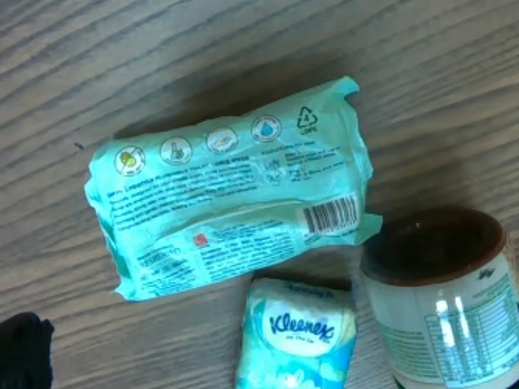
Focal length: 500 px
Q1. After a quarter turn counterclockwise, is the green-lidded jar above or below the teal wipes pack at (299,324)?
A) below
B) above
A1. B)

Q2. After a 180-degree roll of the camera about its lens axis, is the teal packet at (228,192) pictured to the left or right of the green-lidded jar?
A) right
B) left
A2. A)

